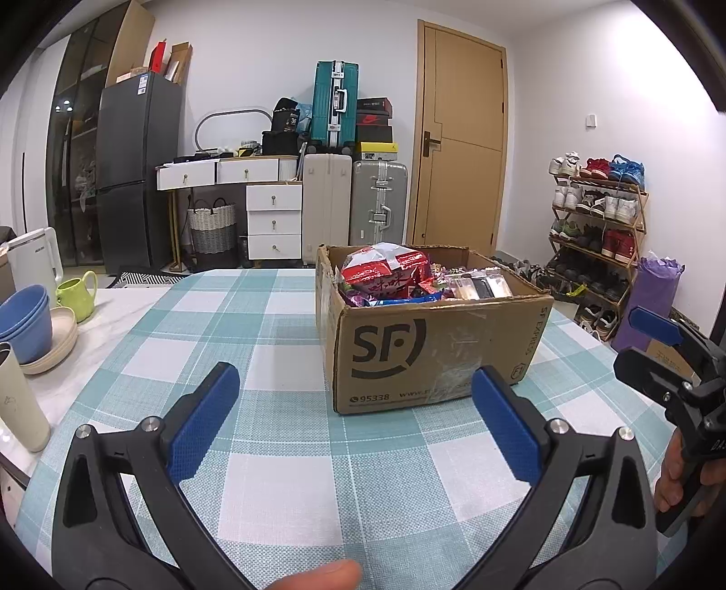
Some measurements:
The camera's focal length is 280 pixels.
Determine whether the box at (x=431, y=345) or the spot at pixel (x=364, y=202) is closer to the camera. box at (x=431, y=345)
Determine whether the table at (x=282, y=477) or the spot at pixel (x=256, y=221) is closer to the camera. table at (x=282, y=477)
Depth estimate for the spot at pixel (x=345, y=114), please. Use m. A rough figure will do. 1.91
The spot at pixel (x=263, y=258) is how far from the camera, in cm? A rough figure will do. 221
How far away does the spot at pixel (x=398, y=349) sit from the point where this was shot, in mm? 253
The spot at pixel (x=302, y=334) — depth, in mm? 440
